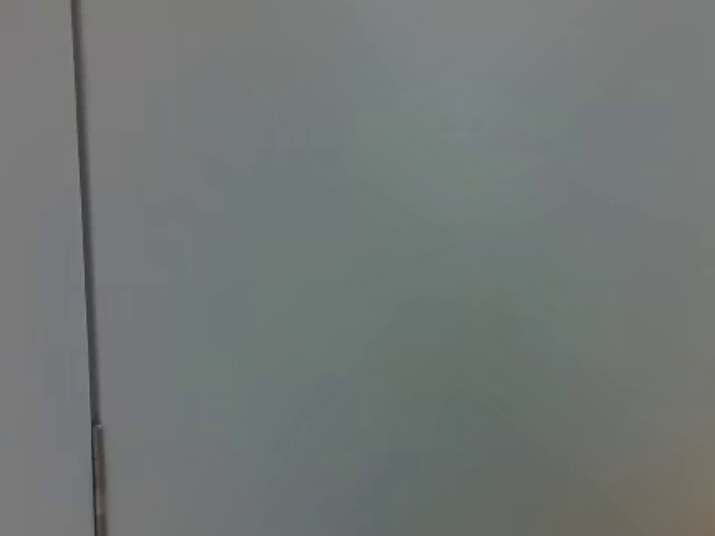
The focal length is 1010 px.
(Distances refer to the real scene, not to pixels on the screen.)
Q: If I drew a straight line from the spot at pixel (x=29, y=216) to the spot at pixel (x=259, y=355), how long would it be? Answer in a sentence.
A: Measured point to point, the spot at pixel (x=29, y=216) and the spot at pixel (x=259, y=355) are 10.4 centimeters apart.
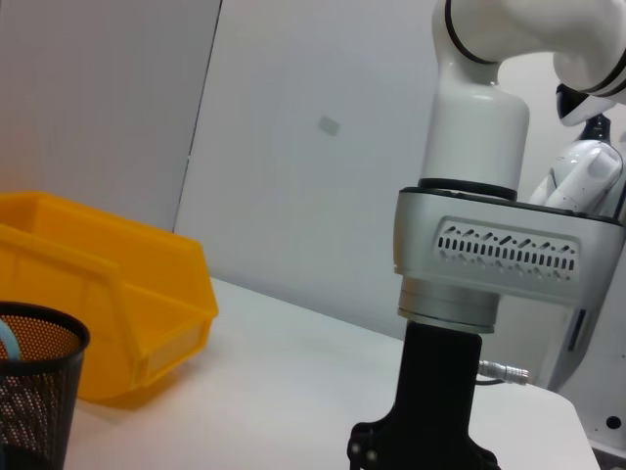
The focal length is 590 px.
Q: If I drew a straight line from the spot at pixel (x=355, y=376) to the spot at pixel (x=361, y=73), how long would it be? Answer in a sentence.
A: Measured point to point, the spot at pixel (x=355, y=376) and the spot at pixel (x=361, y=73) are 42.8 centimeters apart.
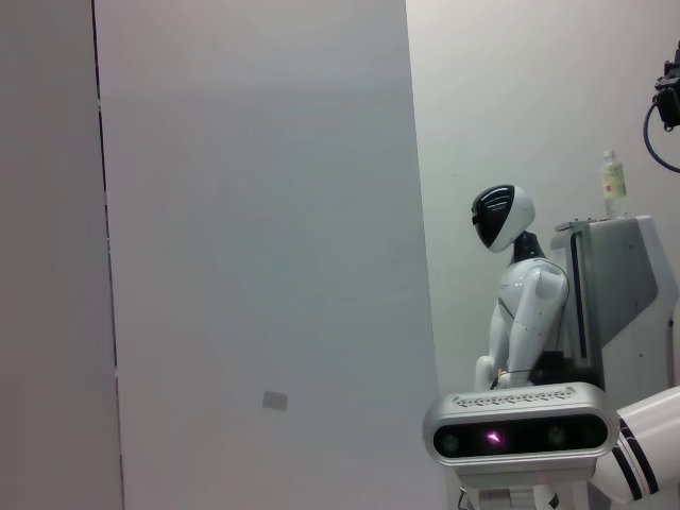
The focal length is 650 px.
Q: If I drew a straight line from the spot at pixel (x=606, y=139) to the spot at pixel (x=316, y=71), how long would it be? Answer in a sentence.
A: Measured point to point, the spot at pixel (x=606, y=139) and the spot at pixel (x=316, y=71) are 238.1 centimeters apart.
